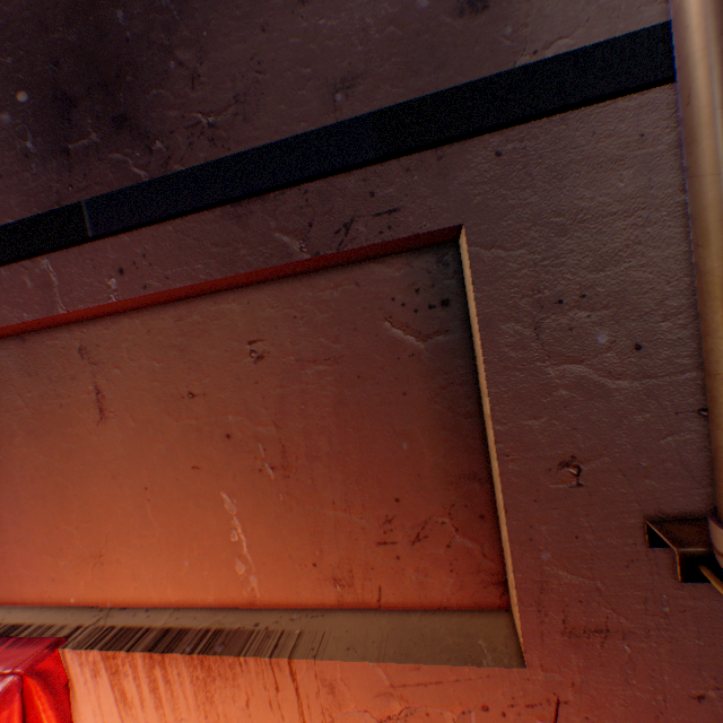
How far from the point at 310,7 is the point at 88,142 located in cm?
103

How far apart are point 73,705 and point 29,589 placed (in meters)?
0.77

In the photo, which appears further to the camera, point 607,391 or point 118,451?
point 118,451

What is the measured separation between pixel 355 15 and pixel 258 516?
212 cm

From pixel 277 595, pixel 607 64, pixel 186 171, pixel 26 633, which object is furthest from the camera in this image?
pixel 26 633

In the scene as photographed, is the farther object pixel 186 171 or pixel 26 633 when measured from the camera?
pixel 26 633

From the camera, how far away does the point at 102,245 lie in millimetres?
1527

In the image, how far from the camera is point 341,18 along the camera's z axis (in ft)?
4.03

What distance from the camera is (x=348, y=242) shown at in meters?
1.31

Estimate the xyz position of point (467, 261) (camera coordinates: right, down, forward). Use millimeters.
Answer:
(371, -351, 1270)

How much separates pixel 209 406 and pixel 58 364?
95cm

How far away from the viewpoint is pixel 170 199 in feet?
4.72

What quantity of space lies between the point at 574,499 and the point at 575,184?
1042mm

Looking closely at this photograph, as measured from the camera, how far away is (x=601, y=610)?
4.16ft

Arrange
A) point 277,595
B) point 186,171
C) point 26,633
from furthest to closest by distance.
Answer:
point 26,633 > point 277,595 > point 186,171

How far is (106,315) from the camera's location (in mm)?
1868

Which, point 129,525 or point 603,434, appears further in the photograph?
point 129,525

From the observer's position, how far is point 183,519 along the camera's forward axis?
1942 millimetres

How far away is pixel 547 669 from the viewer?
1332 mm

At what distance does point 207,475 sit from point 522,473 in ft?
4.95

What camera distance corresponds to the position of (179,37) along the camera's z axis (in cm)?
136

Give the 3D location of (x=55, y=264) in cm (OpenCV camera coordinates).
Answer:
(-134, -42, 159)

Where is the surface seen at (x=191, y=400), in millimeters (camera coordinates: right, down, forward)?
(-869, 199, 1849)
